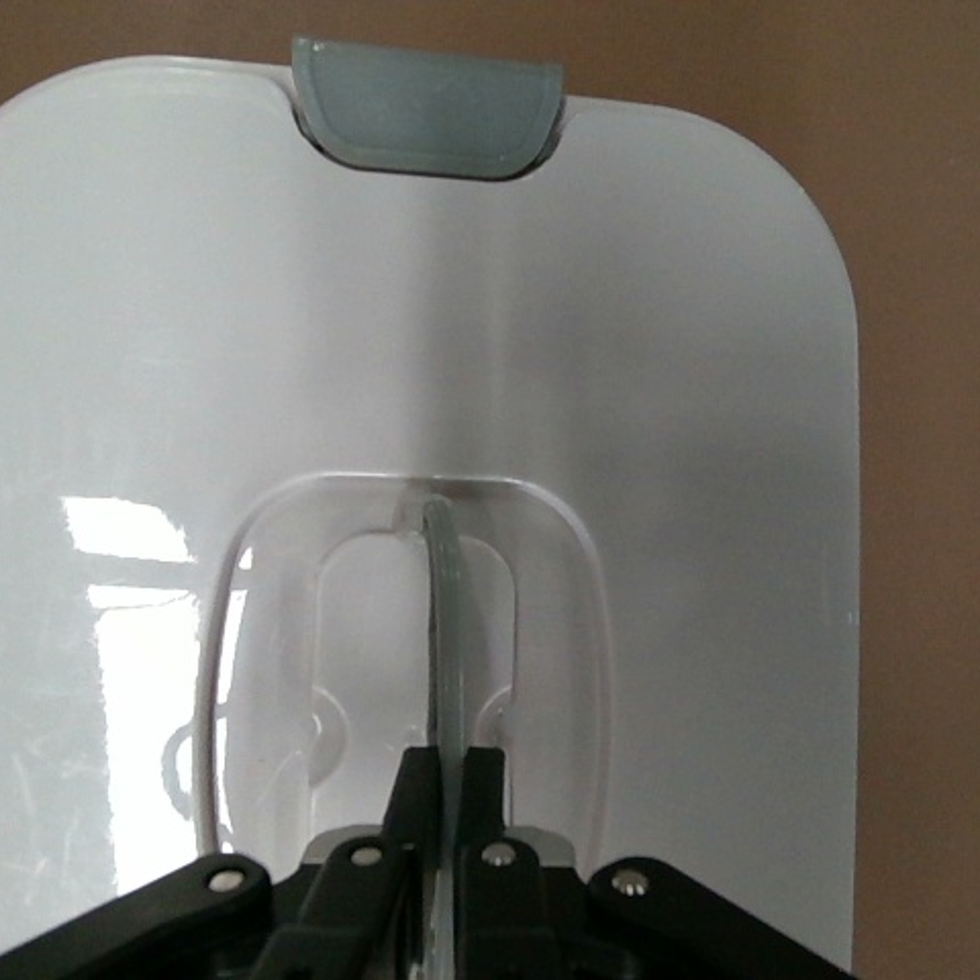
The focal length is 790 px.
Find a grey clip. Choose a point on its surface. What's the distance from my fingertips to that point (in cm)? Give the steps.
Where the fingertips would meet: at (450, 798), depth ≈ 16.4 cm
Grey clip: at (397, 111), depth ≈ 20.3 cm
Forward = object depth − fingertip depth = 20.3 − 16.4 = 3.9 cm
Right of the fingertips ≈ -1.6 cm
Down from the fingertips ≈ -16.2 cm
Total distance = √(forward² + right² + down²) = √(3.9² + (-1.6)² + (-16.2)²) = 16.7 cm
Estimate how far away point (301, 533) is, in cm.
19.1
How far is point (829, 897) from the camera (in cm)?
20.7
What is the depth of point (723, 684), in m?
0.204
